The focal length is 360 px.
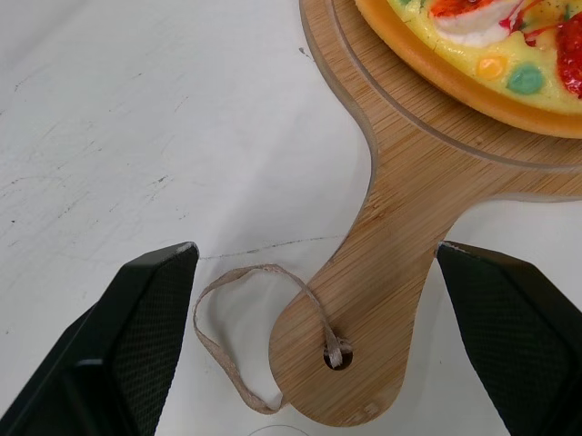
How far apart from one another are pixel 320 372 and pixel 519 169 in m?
0.105

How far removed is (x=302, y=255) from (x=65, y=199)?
99mm

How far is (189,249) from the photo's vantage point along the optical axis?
9.9 centimetres

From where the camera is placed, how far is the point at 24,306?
5.33 inches

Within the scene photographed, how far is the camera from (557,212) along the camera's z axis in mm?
149

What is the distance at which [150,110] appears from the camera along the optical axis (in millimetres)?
155

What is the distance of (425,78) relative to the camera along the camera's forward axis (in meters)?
0.130

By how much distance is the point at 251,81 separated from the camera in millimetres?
159

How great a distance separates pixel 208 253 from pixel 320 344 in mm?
55

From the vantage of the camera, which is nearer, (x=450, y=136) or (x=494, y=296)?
(x=494, y=296)

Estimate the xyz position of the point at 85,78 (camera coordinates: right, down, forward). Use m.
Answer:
(-0.089, -0.064, 0.157)

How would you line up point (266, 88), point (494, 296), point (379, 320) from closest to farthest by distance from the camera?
point (494, 296), point (379, 320), point (266, 88)

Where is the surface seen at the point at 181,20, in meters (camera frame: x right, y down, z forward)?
(-0.048, -0.094, 0.164)

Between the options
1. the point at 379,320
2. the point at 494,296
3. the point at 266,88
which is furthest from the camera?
the point at 266,88

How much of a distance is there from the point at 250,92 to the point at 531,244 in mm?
136

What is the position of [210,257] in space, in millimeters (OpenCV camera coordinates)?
(-29, 14, 139)

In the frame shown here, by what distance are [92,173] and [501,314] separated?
15.1 cm

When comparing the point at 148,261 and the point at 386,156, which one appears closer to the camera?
the point at 148,261

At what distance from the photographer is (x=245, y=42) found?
0.533ft

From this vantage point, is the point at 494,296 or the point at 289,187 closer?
the point at 494,296

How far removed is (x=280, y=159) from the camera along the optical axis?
0.151 m

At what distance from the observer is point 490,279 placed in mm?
77

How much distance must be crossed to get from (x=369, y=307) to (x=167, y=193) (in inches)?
3.57
